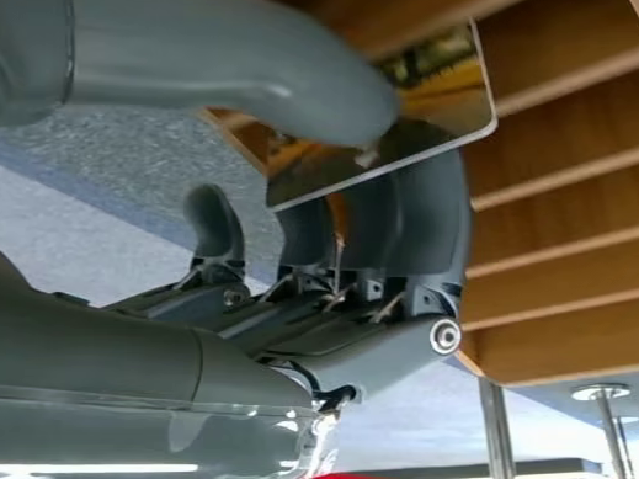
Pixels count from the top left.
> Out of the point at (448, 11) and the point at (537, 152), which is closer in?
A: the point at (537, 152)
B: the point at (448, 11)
B
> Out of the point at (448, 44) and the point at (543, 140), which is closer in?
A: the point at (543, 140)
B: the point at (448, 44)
B
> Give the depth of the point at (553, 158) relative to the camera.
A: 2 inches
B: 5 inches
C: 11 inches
B
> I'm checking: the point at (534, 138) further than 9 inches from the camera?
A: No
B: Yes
A
